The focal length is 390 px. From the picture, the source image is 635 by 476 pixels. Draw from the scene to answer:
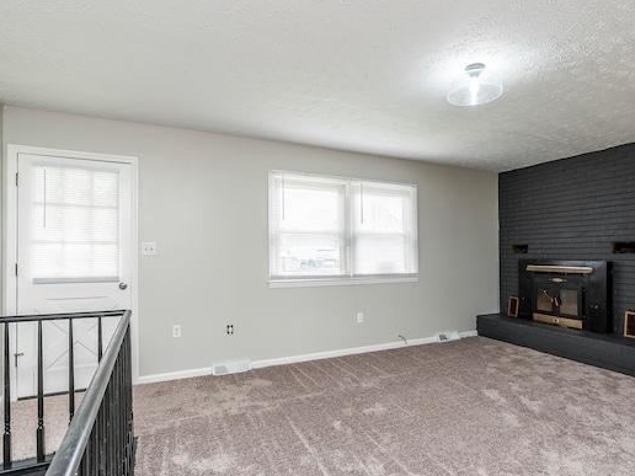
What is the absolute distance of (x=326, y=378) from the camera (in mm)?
3662

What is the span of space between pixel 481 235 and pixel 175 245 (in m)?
4.10

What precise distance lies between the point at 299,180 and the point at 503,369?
2.90 m

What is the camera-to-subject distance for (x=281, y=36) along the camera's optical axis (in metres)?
2.19

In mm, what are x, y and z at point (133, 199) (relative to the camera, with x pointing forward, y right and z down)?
(3668, -1660, -344)

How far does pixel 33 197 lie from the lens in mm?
3366

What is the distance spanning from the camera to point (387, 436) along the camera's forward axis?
2.48 meters

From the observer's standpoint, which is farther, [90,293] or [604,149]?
[604,149]

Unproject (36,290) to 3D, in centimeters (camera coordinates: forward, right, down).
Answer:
(336, -230, 44)

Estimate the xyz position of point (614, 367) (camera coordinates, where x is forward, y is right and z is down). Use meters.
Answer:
(3.65, 2.93, 1.27)

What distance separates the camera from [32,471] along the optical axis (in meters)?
2.25

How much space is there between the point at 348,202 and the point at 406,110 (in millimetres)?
1572

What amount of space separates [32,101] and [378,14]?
2.80 m

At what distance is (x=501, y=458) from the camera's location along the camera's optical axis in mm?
2166

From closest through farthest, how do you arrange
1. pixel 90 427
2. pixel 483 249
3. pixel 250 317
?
1. pixel 90 427
2. pixel 250 317
3. pixel 483 249

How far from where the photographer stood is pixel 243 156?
410cm

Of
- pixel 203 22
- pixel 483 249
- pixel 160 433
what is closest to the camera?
pixel 203 22

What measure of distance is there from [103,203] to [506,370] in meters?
4.08

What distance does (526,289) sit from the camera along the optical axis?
16.6 ft

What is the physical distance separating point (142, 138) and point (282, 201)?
1.45 m

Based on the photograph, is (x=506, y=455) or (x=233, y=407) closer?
(x=506, y=455)

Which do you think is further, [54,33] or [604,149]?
[604,149]

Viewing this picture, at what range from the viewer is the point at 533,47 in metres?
2.21
